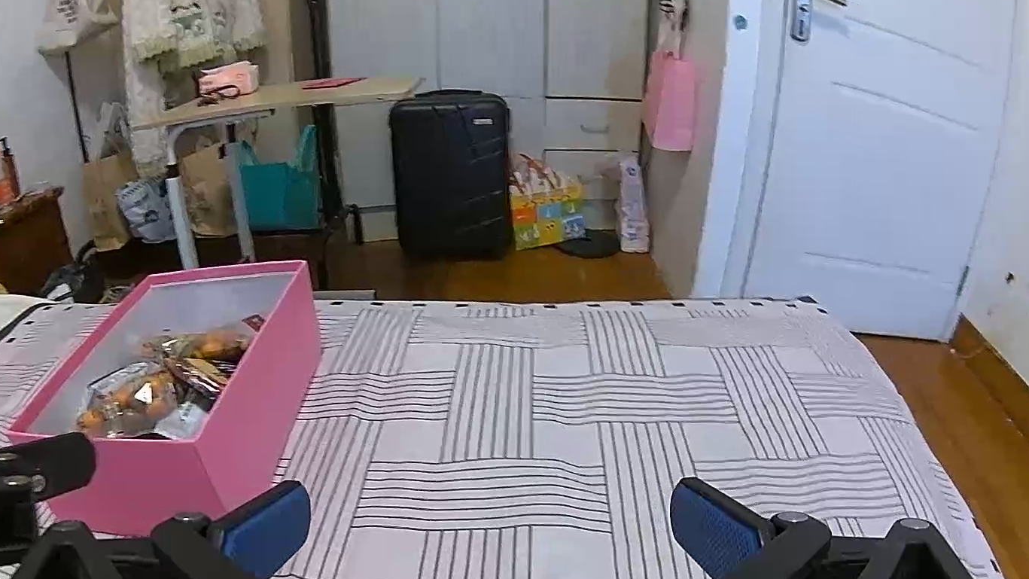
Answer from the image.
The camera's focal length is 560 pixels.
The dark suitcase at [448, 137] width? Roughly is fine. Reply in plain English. The dark suitcase at [448, 137] is approximately 350 millimetres in width.
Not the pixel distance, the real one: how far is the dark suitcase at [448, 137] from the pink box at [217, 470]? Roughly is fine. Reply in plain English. From the dark suitcase at [448, 137] to the pink box at [217, 470] it is 1434 millimetres.
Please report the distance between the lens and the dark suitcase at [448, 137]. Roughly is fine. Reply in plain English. From the viewpoint of this photo, the dark suitcase at [448, 137] is 1584 millimetres away.
